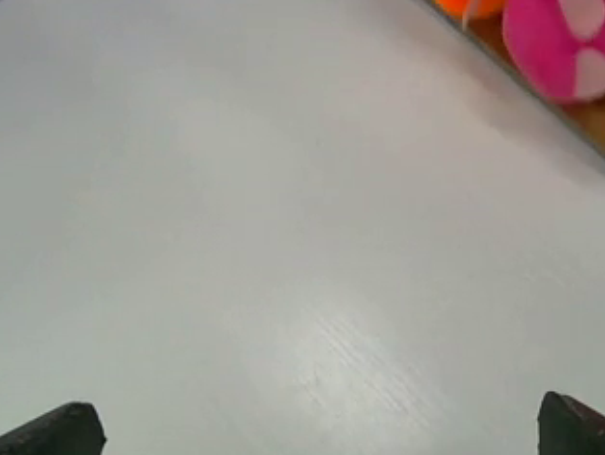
I'm trying to tell which is farther from the camera, the spot at column 334, row 81 or the spot at column 268, row 286.
Answer:
spot at column 334, row 81
I'm trying to tell which is farther from the camera, the spot at column 239, row 367 or the spot at column 199, row 220.
Answer:
spot at column 199, row 220
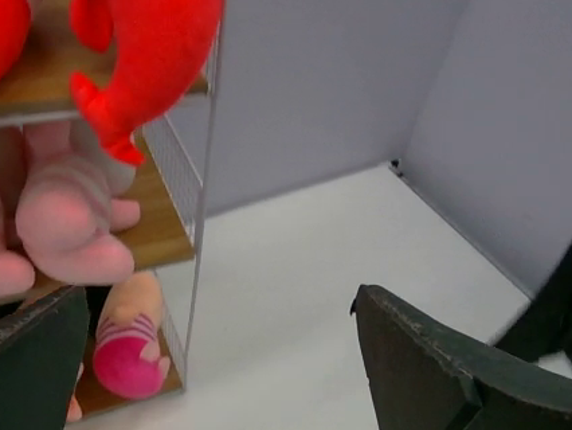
I'm trying to tell which is farther from the camera, the spot at column 211, row 183 or the spot at column 53, row 418.
Answer:
spot at column 211, row 183
I'm trying to tell which is farther from the camera, the spot at column 8, row 376 or the spot at column 128, row 7.
Answer:
spot at column 128, row 7
